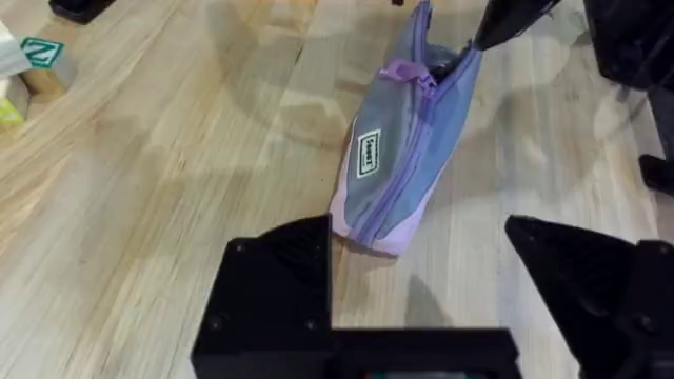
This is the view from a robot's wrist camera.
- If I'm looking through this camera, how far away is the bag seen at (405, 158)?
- Looks like 264 mm.
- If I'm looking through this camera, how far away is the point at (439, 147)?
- Looks like 285 mm.
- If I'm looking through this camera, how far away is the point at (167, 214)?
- Looks like 298 mm.
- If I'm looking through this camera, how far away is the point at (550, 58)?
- Looks like 505 mm.
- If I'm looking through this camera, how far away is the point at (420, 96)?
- Looks like 276 mm.
